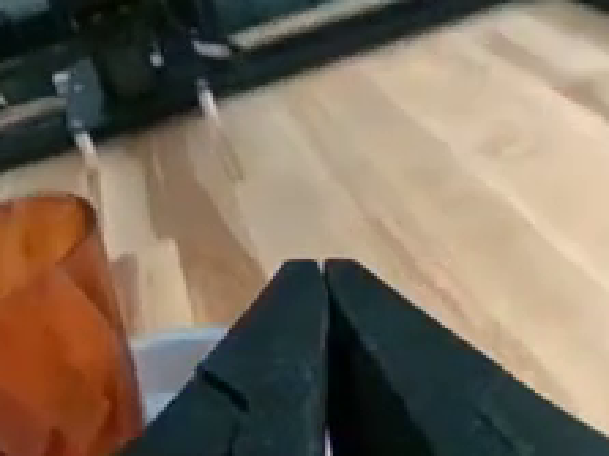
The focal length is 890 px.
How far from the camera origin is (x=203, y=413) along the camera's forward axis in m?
0.07

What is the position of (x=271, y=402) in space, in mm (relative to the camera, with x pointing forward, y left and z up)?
(71, 3, -13)

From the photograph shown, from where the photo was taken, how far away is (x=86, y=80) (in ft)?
2.52

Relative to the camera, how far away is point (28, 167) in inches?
27.92

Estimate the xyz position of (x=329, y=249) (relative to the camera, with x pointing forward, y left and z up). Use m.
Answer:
(0.482, -0.013, -0.011)

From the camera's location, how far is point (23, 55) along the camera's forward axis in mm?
1008

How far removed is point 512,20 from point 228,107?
245mm

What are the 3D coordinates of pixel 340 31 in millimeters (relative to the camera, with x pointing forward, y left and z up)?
(775, -31, 174)

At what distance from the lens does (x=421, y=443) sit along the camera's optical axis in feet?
0.22

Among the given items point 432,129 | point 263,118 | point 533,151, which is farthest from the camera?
point 263,118

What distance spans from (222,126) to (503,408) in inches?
24.44

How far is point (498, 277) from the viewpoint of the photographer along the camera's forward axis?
422mm

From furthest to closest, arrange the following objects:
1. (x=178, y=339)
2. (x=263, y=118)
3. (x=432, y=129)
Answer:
(x=263, y=118) > (x=432, y=129) > (x=178, y=339)

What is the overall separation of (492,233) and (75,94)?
43.6 cm

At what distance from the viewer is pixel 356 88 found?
0.68m

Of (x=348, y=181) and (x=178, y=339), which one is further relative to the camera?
(x=348, y=181)

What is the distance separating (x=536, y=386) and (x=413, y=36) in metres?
0.46

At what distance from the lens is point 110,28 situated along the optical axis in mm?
699

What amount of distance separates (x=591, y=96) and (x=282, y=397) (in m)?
0.54

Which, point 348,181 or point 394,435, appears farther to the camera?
point 348,181

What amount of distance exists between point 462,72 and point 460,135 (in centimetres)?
10.9

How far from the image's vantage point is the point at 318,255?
1.570 ft

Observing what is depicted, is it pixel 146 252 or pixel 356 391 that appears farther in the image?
pixel 146 252
